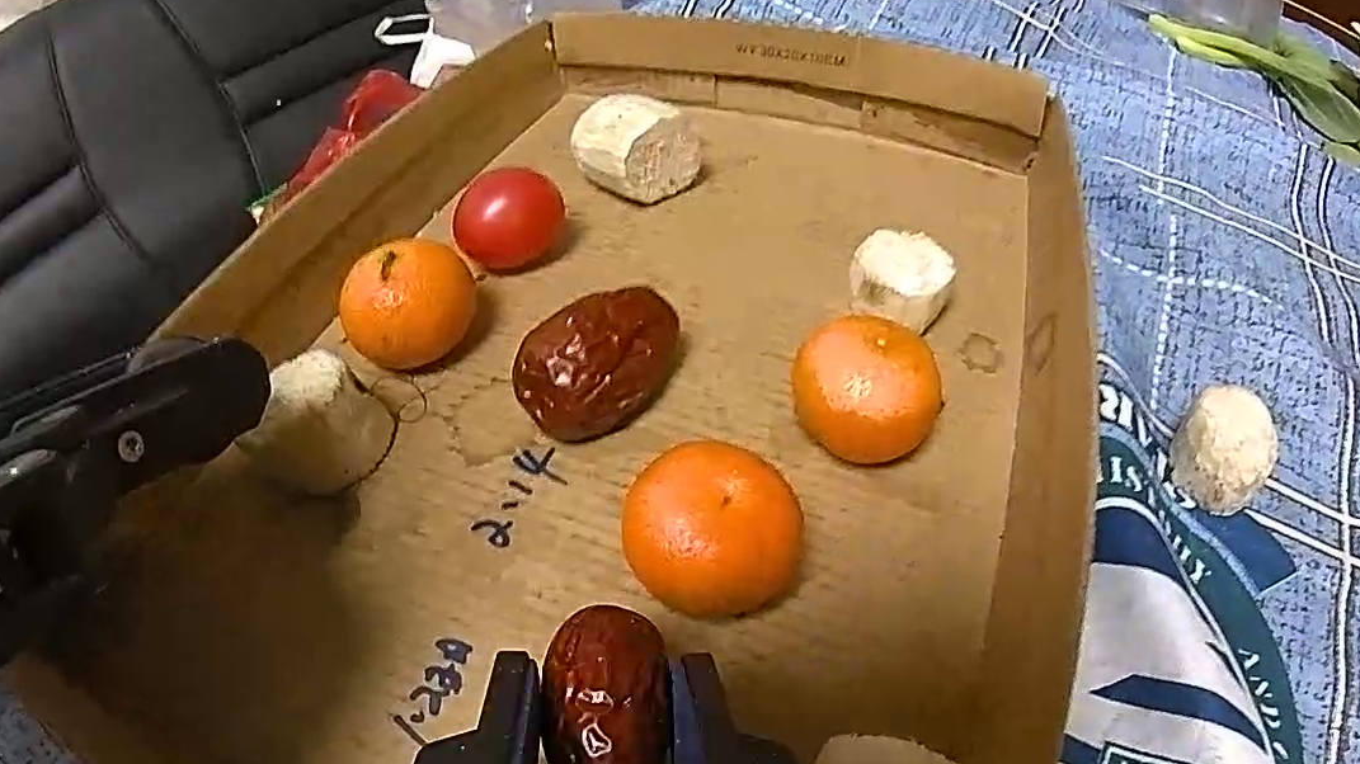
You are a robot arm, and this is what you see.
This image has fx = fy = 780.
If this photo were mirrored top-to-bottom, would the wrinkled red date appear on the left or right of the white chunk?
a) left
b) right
a)
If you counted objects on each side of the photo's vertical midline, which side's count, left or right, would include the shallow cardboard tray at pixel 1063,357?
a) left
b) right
b)
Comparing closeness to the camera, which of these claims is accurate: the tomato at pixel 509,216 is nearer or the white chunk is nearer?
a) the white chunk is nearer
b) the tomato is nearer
a)
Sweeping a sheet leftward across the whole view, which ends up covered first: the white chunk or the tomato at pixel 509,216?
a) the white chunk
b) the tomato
a)
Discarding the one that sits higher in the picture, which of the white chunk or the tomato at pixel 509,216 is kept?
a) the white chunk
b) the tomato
a)
